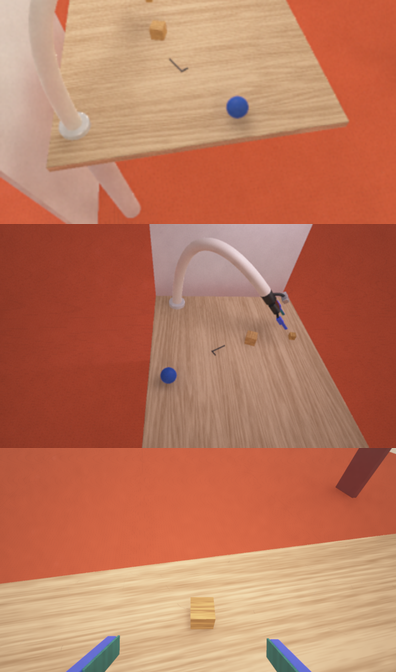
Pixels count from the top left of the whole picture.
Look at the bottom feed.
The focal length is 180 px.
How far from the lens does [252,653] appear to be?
20.5 centimetres

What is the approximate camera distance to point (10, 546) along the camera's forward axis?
141.8 cm

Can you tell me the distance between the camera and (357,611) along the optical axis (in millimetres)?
246

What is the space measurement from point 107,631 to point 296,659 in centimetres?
20.3

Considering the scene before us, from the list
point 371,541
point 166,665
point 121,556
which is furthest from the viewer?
point 121,556

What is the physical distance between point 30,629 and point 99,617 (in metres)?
0.076

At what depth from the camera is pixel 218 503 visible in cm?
198.6

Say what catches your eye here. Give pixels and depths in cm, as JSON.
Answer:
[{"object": "cube", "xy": [202, 613], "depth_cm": 20.6}]

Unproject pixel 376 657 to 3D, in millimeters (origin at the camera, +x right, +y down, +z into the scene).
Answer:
(203, 111, 208)

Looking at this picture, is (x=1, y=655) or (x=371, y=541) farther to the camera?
(x=371, y=541)

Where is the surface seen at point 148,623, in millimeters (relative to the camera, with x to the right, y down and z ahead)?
(-62, 78, 224)

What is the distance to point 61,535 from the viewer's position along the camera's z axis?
4.993 feet

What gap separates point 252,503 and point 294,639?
1.999 m

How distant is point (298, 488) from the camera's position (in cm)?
232.5

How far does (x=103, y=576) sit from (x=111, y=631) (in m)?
0.090

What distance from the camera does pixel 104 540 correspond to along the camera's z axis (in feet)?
4.938

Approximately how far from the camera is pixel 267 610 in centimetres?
24.2

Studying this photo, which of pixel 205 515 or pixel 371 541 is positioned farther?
pixel 205 515
